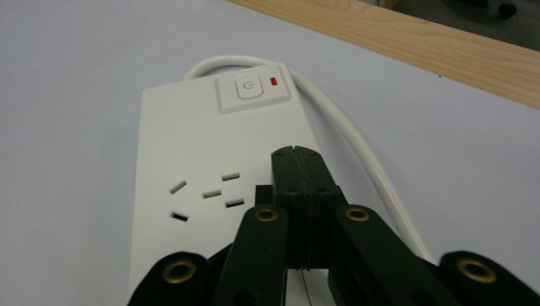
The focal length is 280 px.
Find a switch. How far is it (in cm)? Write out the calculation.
Pixel: (248, 82)
Edge pixels: (237, 88), (260, 83)
Size in the image = √((260 - 237)² + (88 - 83)²) = 24 px
Real size ≈ 1.3 cm
Depth = focal length · real size / size in the image = 280 · 1.3 / 24 = 15.2 cm
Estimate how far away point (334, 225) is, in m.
0.072
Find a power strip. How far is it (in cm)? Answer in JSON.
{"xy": [219, 119], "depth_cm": 14.3}
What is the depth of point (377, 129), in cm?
16.6
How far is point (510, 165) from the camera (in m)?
0.148
